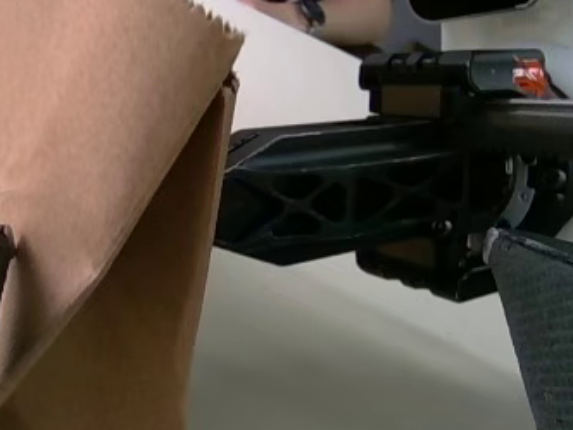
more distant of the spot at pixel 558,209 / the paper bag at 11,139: The spot at pixel 558,209.
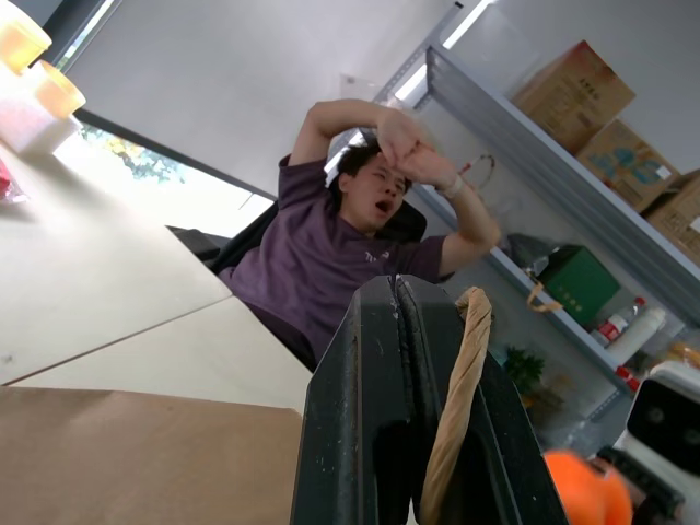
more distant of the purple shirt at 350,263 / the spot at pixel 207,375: The purple shirt at 350,263.
